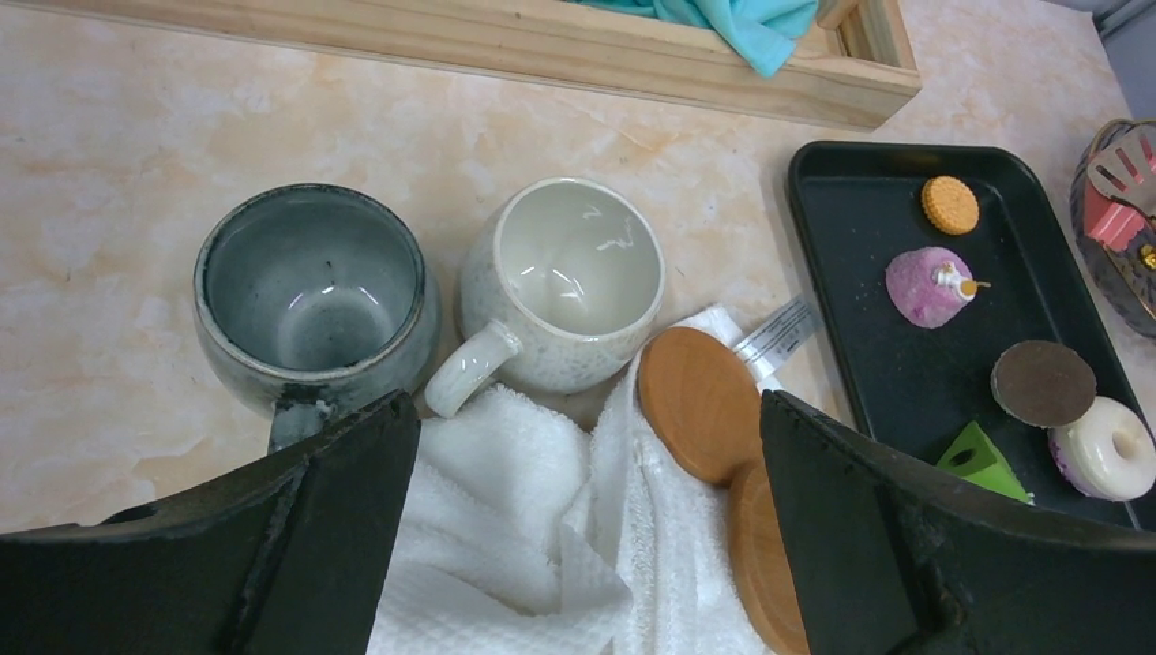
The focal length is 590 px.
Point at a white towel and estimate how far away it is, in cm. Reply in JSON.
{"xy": [559, 551], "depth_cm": 22.7}
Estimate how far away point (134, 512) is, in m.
0.079
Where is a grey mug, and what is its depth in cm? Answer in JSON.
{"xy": [315, 285], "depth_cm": 29.1}
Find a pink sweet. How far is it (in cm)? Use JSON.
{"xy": [929, 300], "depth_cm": 39.2}
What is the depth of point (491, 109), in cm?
36.7
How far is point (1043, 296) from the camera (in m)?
0.457
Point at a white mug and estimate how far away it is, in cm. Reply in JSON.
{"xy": [563, 272], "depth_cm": 32.3}
